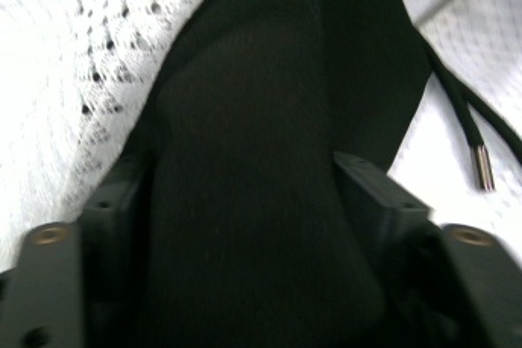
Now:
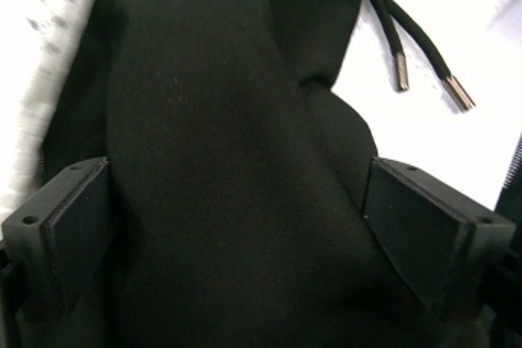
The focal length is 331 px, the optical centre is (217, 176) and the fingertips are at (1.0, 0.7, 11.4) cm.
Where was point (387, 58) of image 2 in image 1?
[462, 150]
